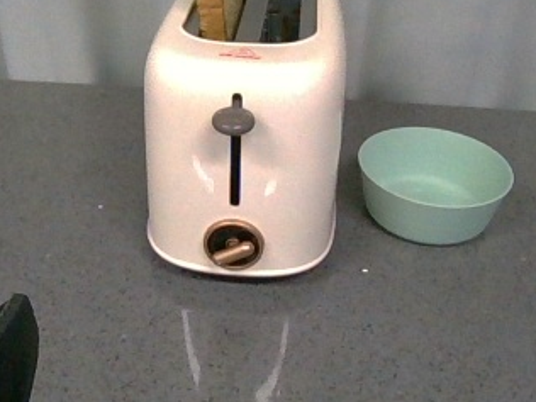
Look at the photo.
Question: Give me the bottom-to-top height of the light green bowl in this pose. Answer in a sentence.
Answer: As it sits, the light green bowl is 4.8 centimeters tall.

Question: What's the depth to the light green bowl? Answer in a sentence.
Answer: In camera coordinates, the light green bowl has a depth of 58.3 centimeters.

